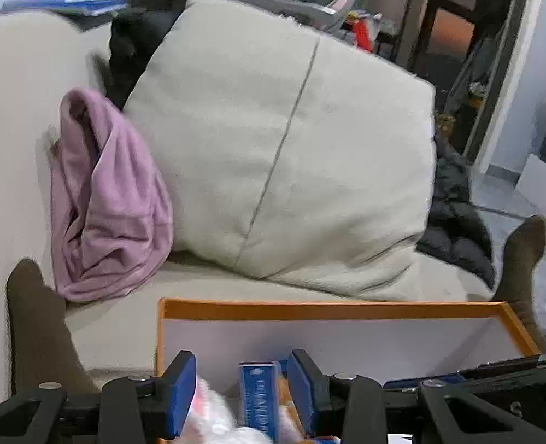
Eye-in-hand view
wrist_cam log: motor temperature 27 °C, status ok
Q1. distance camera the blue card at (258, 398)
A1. Roughly 254mm from the viewpoint.

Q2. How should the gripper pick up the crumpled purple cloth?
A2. Pinch a raised fold gently and lift it slowly so it doesn't snag on anything.

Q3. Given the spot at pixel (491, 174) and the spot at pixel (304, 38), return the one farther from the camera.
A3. The spot at pixel (491, 174), it's more distant.

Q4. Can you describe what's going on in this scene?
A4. A dark gripper is reaching toward an open, pale-sided box that has a few items inside. Behind the box is a light-coloured seat with a big cream cushion and a crumpled purple cloth. Dark padded fabric and some clutter show further back.

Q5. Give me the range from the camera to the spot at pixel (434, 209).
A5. 631mm.

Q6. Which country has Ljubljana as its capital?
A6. Ljubljana is the capital of Slovenia.

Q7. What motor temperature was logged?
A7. 27 °C

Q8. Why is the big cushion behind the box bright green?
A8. It isn't green; it's cream.

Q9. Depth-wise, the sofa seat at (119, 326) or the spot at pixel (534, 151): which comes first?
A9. Pretty sure it's the sofa seat at (119, 326).

